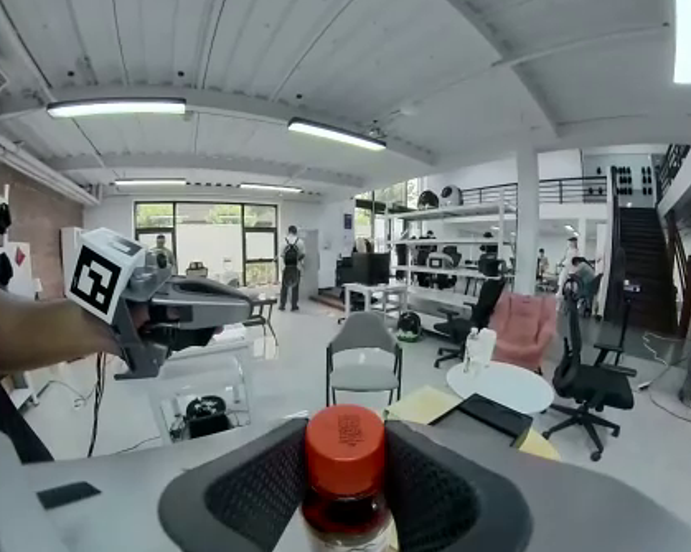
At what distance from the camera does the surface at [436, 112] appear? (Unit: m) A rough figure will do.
2.57 meters

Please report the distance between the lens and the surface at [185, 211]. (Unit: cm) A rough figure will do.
528 centimeters

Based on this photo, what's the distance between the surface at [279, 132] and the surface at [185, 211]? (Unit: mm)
3574 millimeters

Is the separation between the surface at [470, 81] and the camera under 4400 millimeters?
yes

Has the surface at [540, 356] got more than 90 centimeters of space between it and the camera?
yes

